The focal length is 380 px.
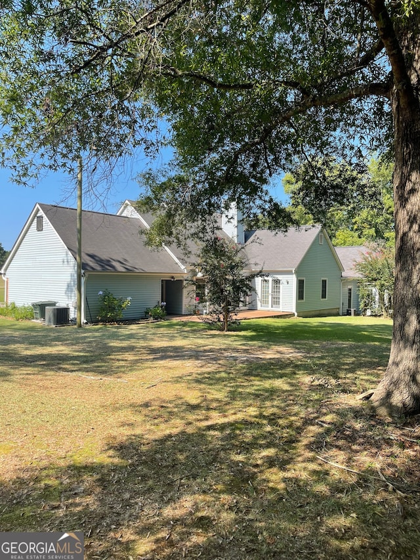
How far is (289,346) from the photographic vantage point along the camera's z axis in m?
10.7

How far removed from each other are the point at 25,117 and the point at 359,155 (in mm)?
6935

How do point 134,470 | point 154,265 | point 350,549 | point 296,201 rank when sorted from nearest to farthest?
point 350,549 → point 134,470 → point 296,201 → point 154,265

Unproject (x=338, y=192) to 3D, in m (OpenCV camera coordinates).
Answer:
(3.16, -2.15, 9.41)

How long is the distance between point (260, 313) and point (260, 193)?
1513 centimetres

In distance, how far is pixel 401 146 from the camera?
15.6ft

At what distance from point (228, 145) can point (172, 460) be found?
21.0ft

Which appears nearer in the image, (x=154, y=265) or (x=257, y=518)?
(x=257, y=518)

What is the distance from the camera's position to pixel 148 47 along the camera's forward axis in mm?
5219

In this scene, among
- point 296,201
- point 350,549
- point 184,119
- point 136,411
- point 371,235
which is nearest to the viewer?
point 350,549

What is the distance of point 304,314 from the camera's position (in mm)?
24969

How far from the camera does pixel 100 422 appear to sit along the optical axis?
15.0ft

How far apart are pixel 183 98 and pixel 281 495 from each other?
6.09m

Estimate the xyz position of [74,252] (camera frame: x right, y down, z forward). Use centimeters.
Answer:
(-649, -132, 1838)

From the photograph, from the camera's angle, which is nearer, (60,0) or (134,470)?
(134,470)

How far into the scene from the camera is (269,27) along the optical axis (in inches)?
227

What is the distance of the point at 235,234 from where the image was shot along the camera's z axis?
27.3 metres

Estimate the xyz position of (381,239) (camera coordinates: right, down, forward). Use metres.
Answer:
(15.67, -3.72, 35.06)

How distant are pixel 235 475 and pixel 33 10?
626cm

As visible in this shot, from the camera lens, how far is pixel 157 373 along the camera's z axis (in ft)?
23.1

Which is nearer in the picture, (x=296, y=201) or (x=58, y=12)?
(x=58, y=12)

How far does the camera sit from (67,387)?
6.07m

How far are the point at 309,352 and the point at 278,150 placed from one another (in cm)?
479
